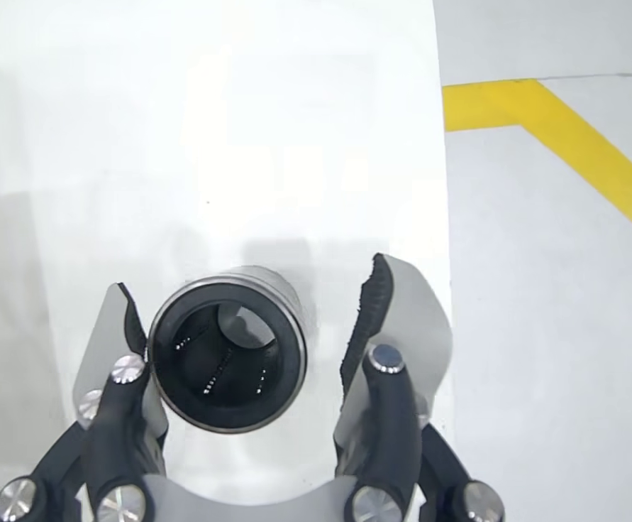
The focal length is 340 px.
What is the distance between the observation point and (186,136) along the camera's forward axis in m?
0.162

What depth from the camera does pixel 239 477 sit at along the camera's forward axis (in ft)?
0.563

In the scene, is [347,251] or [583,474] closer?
[347,251]

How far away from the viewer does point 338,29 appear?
0.524 feet

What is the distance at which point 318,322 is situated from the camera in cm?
16.8

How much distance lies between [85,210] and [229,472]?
162 millimetres

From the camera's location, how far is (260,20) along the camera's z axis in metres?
0.159

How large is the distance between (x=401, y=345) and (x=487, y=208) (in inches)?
30.89

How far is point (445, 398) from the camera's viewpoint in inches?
6.66

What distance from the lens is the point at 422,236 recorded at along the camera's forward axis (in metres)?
0.165

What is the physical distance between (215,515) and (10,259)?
0.196 metres

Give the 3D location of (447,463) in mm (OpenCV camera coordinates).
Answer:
(31, 48, 81)

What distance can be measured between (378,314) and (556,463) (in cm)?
98.5

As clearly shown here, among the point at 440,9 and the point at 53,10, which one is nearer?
the point at 53,10

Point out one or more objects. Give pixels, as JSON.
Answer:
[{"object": "hollow metal cylinder", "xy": [229, 359]}]

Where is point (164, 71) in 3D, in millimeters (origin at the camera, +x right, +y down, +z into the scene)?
(-75, -94, 159)

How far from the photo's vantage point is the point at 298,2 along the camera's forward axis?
15.9 centimetres

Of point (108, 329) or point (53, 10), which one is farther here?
point (53, 10)
